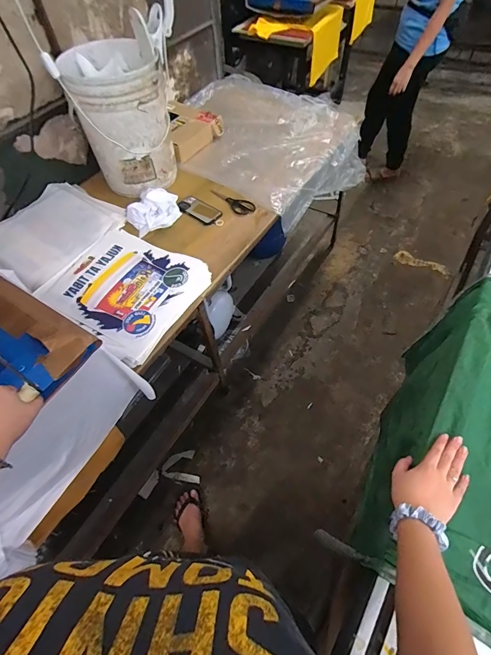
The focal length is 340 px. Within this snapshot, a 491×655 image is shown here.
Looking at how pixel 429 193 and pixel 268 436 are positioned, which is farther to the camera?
pixel 429 193

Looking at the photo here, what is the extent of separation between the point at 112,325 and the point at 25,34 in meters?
0.83

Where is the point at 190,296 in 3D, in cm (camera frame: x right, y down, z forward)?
(-15.3, -8.6, 94.2)

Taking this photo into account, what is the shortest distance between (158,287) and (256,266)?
113.6 centimetres

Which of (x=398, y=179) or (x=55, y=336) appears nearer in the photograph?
(x=55, y=336)

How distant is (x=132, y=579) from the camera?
1.005 ft

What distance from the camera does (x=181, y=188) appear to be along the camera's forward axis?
1286mm

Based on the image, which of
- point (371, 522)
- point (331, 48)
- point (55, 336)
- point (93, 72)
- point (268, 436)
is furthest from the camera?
point (331, 48)

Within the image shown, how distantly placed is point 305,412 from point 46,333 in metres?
1.15

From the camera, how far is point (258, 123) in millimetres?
1486

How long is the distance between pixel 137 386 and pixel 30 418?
0.32 meters

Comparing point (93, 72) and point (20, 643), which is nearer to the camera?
point (20, 643)

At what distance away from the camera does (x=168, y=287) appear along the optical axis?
3.142 feet

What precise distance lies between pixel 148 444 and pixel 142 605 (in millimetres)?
1207

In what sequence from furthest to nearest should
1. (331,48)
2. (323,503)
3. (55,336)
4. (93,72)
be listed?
(331,48), (323,503), (93,72), (55,336)

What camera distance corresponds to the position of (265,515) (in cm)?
130.8

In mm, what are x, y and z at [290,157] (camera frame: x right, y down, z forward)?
(177, -667, 1340)

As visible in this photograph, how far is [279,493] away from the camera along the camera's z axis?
1358mm

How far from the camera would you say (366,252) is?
2076mm

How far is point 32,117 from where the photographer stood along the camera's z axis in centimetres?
107.0

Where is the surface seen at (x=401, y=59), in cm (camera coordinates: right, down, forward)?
(84.7, -145.4, 185.7)

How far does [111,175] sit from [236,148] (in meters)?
0.51

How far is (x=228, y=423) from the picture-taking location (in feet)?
4.75
